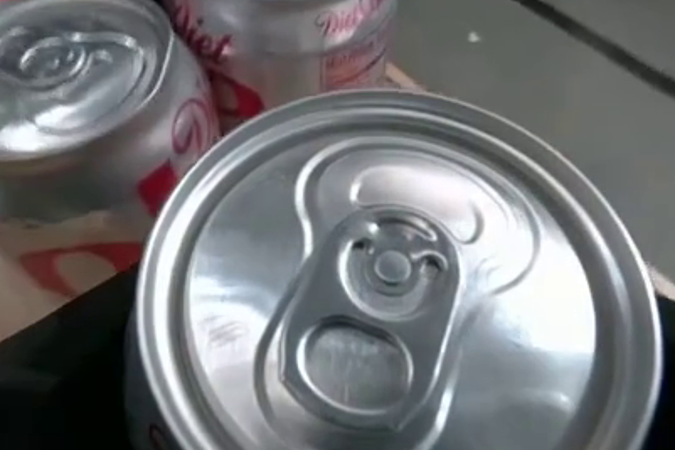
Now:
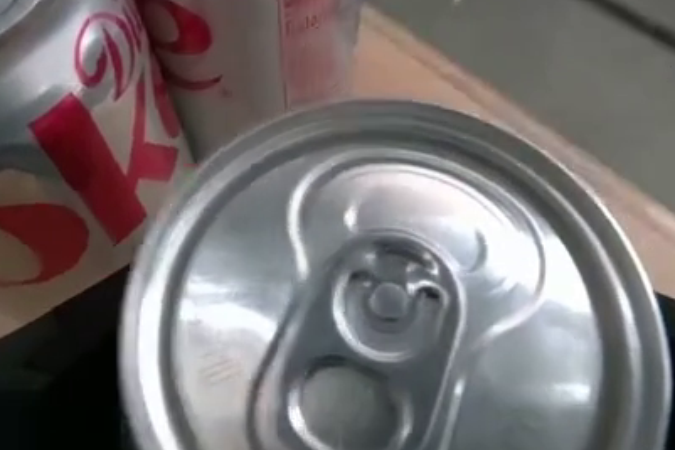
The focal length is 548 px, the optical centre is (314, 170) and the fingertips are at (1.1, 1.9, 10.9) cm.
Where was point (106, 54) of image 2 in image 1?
[193, 130]
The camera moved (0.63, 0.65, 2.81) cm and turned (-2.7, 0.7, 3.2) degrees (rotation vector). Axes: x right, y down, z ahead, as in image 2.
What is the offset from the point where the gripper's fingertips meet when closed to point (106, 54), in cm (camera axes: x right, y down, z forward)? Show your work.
Match in image 1: (193, 130)
Lens distortion: small
With the camera's turn undone = (193, 130) rotated by (2.7, -0.7, -3.2) degrees = (183, 111)
Disparity in x = 183 - 106 = 77 px
Pixels from centre = 183 - 314 = -131 px
Depth = (focal length * move right - pixels from centre * move ahead) / disparity = (548 * 0.63 - (-131) * 2.81) / 77 = (345.24 - (-368.11)) / 77 = 713.35 / 77 = 9.3 cm
Right of the camera = (x - centre x) * depth / focal length = (106 - 314) * 9.3 / 548 = -3.5 cm
Down from the camera = (y - centre y) * depth / focal length = (54 - 170) * 9.3 / 548 = -2.0 cm
From the fingertips = (right, down, depth) - fingertips = (-3.5, -2.0, 9.3) - (1.1, 1.9, 10.9) = (-4.6, -3.9, -1.6) cm
If I closed now, would that point be between the fingertips? no
